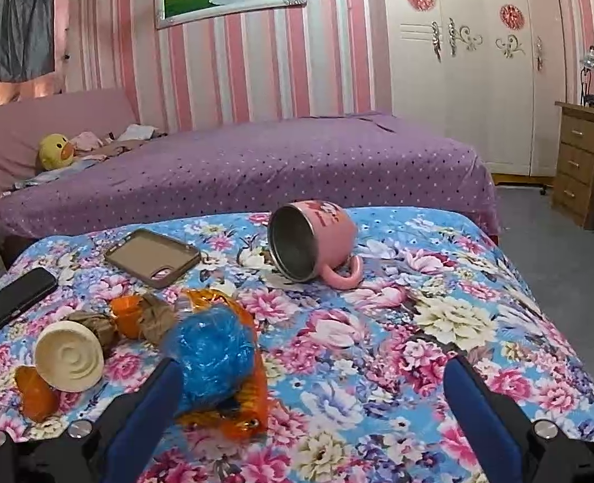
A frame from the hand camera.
How much more depth does the pink mug located at (x=315, y=239) have than the flower-print cloth located at (x=448, y=318)? In centimeters, please. Tell me briefly.
Approximately 5.5 centimetres.
Where along the depth axis is the orange wrapper located at (x=227, y=421), counting from the camera? In centimeters, please. Answer in a sentence.
It's roughly 18.3 centimetres from the lens.
The crumpled blue plastic wad located at (x=211, y=358) — depth? In centimeters, please. Tell me briefly.
Roughly 18.7 centimetres.
How far does the camera sit from the spot at pixel (x=507, y=465)? In centimeters, please. Tell me briefly.
Somewhere near 5.6 centimetres.
depth check: the purple bed located at (x=254, y=164) vs the brown phone case located at (x=154, y=257), which is farther
Answer in a sentence.
The purple bed is the farther one.
Which one is deeper in the image, the cream round lid located at (x=69, y=354) or the spot at pixel (x=186, y=431)? Answer in a sentence.
My answer is the cream round lid located at (x=69, y=354).
From this vantage point, how far off is the orange scrap located at (x=35, y=392)? In centimeters, please. Tell me briefly.
Depth: 18.2 centimetres.
